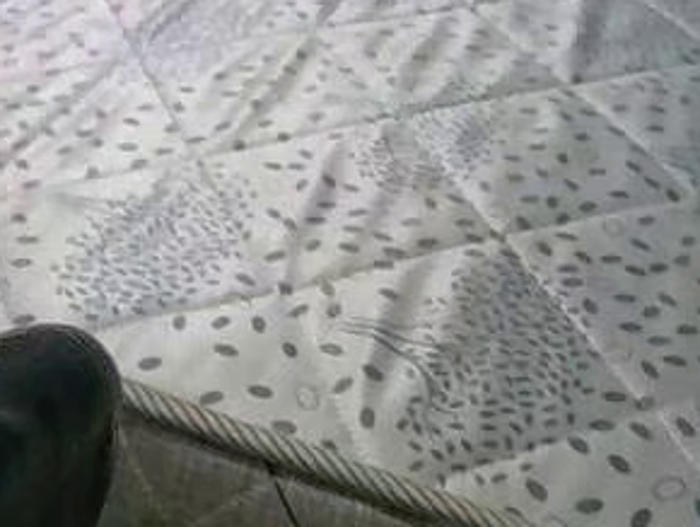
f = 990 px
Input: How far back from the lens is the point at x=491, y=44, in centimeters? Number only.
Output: 54.3
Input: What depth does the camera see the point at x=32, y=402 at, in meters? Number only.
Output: 0.084
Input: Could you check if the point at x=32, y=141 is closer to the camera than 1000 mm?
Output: yes
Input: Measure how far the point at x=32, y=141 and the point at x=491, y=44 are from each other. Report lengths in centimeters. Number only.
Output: 24.7
